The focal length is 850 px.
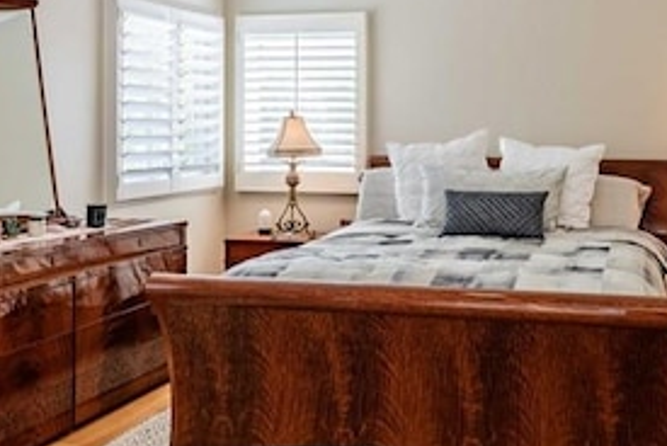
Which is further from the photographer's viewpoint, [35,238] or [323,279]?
[35,238]

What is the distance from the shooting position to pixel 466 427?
3.23 meters

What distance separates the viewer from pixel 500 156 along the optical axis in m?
5.33

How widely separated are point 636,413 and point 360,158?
3206 mm

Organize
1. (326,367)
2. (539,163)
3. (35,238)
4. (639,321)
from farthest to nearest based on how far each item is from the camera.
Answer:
(539,163), (35,238), (326,367), (639,321)

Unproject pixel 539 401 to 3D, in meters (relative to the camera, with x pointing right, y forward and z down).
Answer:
(0.75, 3.09, 0.64)

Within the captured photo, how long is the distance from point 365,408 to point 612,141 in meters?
2.76

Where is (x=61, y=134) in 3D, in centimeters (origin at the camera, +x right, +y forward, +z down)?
(-141, 471, -49)

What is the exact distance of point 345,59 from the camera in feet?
19.0

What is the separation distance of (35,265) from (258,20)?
2.78 meters

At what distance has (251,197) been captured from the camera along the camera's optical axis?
20.3 ft

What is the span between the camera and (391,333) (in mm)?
3271

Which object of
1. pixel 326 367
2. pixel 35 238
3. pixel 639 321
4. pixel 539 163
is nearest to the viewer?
pixel 639 321

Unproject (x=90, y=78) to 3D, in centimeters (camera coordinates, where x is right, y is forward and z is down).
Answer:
(-132, 489, -82)

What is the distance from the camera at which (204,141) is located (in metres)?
5.89

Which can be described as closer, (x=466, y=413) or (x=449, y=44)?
(x=466, y=413)

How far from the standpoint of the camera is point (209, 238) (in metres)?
6.09

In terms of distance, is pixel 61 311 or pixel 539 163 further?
pixel 539 163

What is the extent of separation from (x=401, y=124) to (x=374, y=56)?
50 cm

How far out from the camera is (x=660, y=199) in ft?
16.6

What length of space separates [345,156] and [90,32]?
185 centimetres

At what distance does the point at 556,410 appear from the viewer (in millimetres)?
3062

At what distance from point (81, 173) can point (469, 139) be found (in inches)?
87.4
